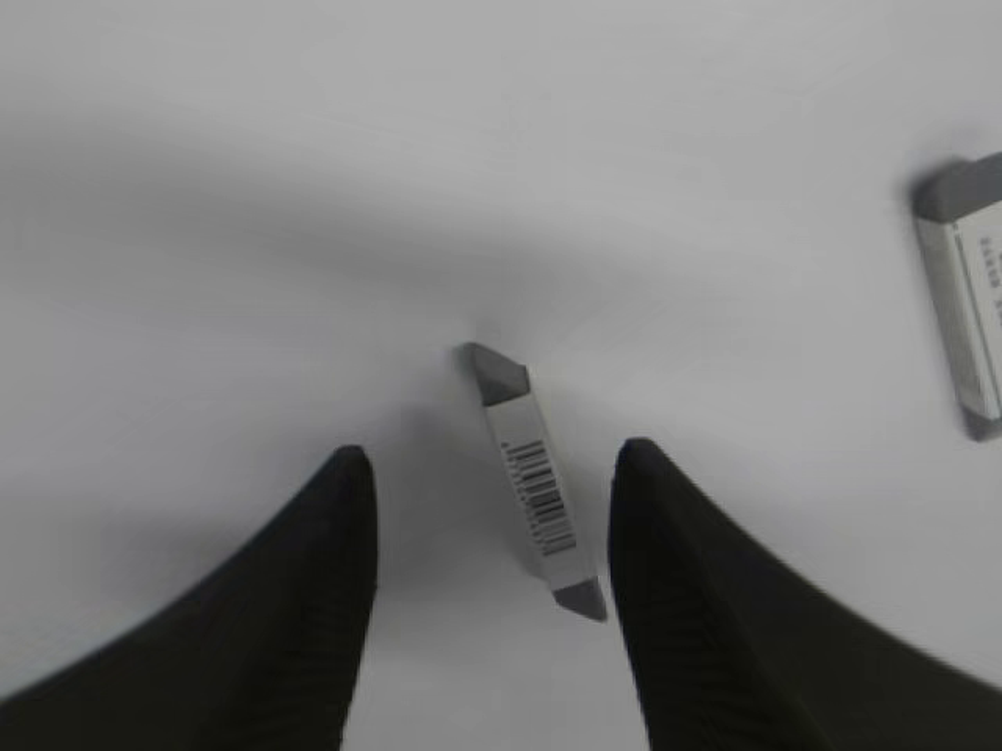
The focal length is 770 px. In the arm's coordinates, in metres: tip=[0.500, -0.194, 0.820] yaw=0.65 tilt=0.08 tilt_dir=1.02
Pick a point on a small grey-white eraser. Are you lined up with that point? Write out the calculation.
Small grey-white eraser: at (529, 479)
Spot straight below the gripper: (483, 424)
Error right in the image ≈ 0.009 m
Error up in the image ≈ -0.012 m
Image right, in the arm's axes = (cos(yaw), sin(yaw)) = (cos(0.65), sin(0.65)) = (0.796, 0.605)
Image up, in the arm's axes = (-sin(yaw), cos(yaw)) = (-0.605, 0.796)
Move = error right × image right + error up × image up = 0.009 × (0.796, 0.605) + (-0.012) × (-0.605, 0.796) = (0.014, -0.004) m
Target = tip + move = (0.500, -0.194) + (0.014, -0.004) = (0.514, -0.198) m
Length of the move = √(0.014² + (-0.004)²) = 0.015 m
Lined up (within 0.02 m)? 0.015 < 0.02, so yes
